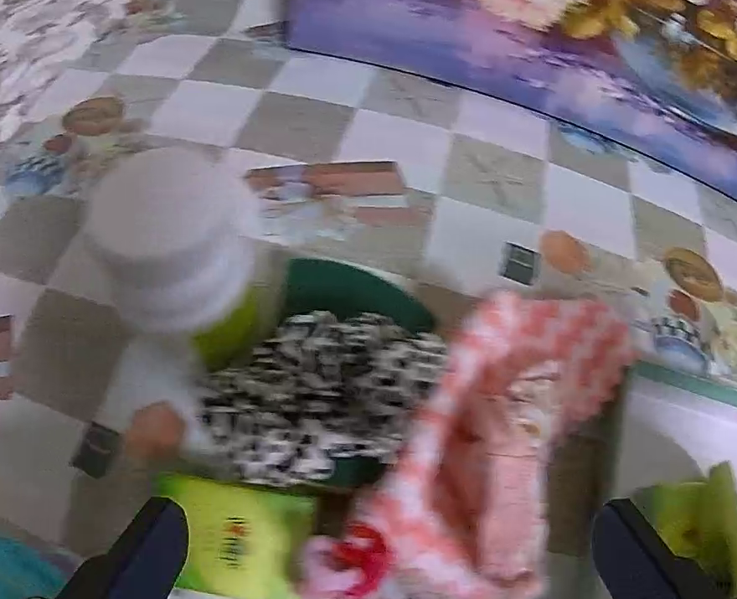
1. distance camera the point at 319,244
around 0.278 metres
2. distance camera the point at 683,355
around 0.268 metres
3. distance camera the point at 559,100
around 0.345 metres
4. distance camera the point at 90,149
around 0.301 metres
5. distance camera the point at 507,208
around 0.304 metres
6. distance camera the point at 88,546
around 0.189 metres
